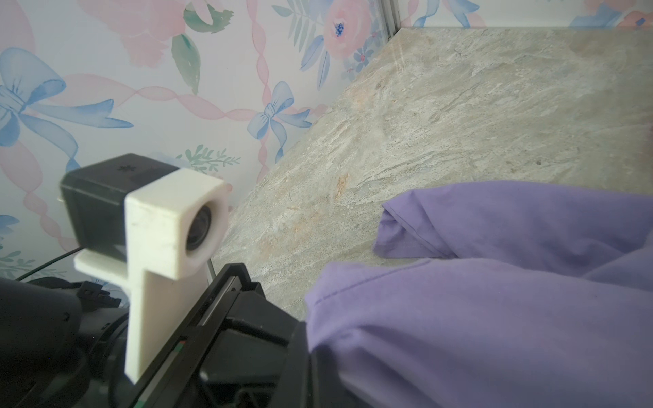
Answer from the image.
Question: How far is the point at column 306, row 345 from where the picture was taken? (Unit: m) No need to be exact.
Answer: approximately 0.08 m

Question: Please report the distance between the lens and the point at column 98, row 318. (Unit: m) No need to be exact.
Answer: approximately 0.14 m

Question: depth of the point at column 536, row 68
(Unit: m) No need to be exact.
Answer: approximately 0.35 m

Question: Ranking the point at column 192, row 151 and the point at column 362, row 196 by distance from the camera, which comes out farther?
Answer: the point at column 192, row 151

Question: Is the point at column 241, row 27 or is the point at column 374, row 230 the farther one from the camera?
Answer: the point at column 241, row 27

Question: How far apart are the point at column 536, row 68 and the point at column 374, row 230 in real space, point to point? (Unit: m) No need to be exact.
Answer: approximately 0.34 m

